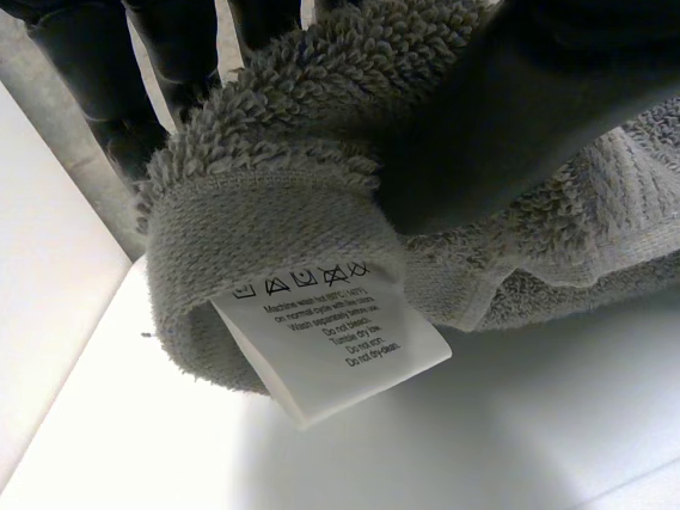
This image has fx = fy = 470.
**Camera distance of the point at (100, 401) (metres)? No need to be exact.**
0.33 m

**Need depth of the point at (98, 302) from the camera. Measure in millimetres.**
492 mm

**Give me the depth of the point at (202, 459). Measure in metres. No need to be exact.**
0.23 m

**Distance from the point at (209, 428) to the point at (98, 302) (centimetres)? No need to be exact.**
31 cm

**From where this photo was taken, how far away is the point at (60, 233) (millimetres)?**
489 mm

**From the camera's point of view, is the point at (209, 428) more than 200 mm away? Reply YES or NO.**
YES

